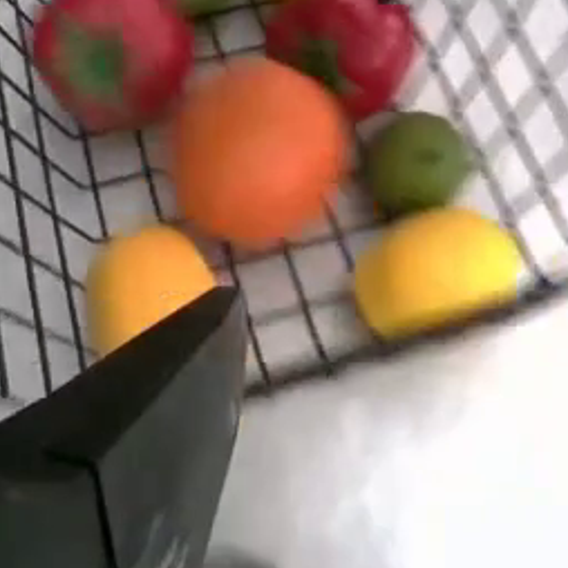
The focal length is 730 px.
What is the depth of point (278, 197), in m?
0.28
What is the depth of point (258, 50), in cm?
38.3
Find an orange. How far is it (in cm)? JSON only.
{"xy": [260, 126], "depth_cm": 27.9}
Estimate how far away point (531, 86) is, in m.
0.39
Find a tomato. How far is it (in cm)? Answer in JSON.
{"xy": [110, 27], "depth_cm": 31.1}
